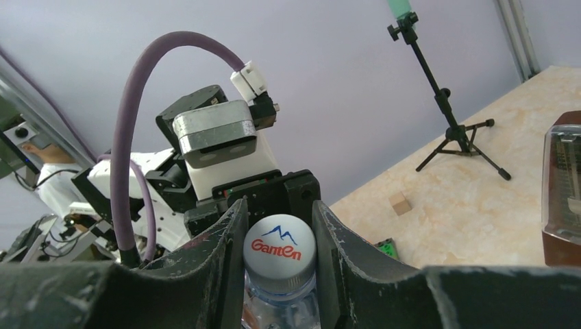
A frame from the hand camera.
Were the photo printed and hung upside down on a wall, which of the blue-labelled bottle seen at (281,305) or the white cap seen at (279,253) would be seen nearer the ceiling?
the blue-labelled bottle
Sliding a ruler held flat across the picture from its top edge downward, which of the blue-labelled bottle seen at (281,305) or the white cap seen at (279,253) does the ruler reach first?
the white cap
